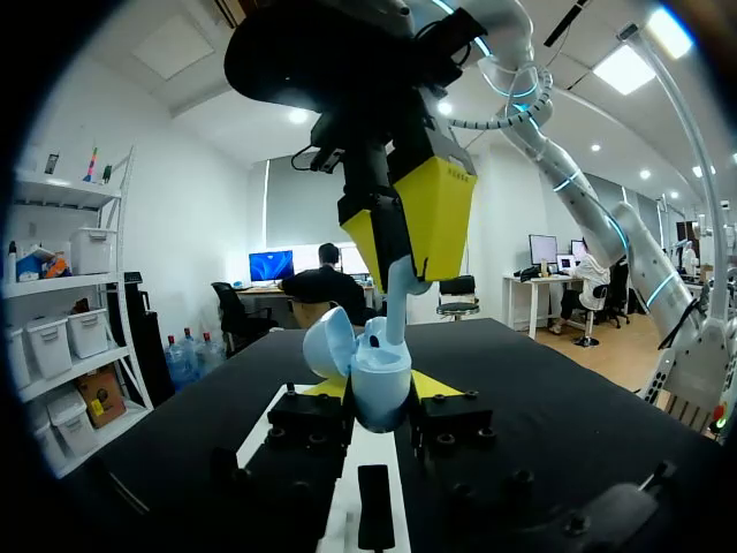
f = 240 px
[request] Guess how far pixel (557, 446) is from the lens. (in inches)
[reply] 5.8 in
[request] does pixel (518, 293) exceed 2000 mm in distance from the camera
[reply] Yes
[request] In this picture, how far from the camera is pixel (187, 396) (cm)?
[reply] 25.8 cm
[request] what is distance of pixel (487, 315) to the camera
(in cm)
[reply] 277.3 cm
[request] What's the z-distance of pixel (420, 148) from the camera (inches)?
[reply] 2.7 in
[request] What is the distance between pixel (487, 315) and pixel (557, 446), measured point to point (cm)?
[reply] 287.8 cm
